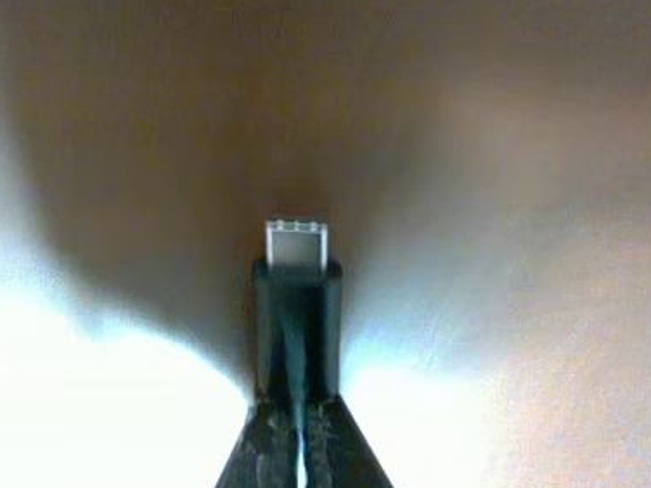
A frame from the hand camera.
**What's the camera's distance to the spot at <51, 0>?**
Around 5.8 centimeters.

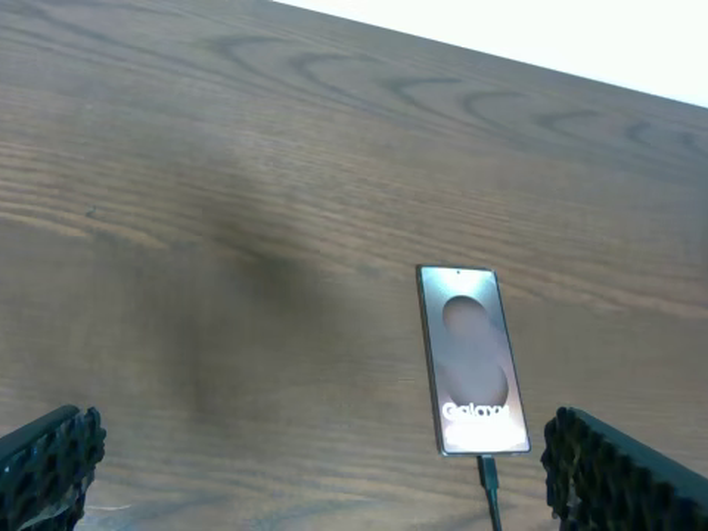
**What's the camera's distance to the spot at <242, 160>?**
Around 44.4 centimeters.

